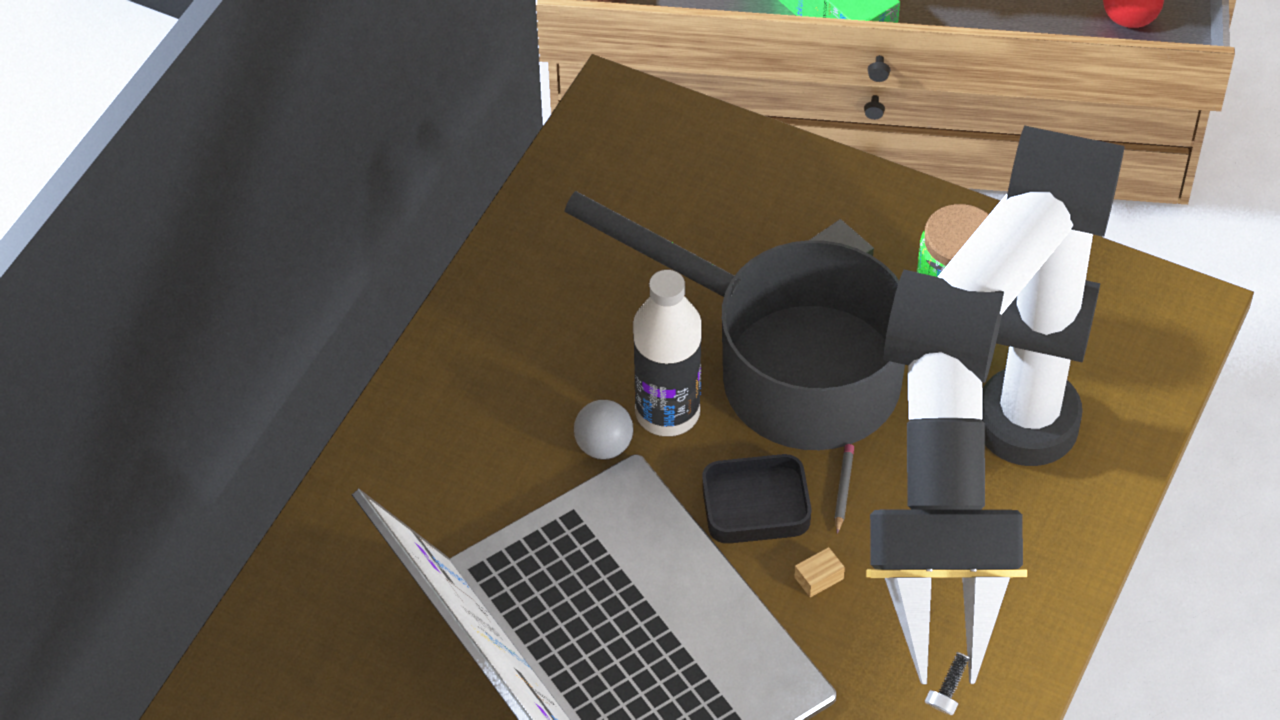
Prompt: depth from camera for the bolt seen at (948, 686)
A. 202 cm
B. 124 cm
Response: A

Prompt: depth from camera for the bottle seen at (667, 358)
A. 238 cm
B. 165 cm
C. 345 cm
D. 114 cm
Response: A

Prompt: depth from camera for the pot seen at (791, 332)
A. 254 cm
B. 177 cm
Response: A

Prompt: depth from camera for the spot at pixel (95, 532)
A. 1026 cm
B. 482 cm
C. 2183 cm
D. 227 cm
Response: D

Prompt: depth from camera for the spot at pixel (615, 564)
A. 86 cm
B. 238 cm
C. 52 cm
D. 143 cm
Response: B

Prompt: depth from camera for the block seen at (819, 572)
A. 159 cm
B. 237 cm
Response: B

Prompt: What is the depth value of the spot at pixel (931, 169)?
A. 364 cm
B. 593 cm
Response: A

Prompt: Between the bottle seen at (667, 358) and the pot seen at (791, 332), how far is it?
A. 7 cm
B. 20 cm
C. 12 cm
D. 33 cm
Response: B

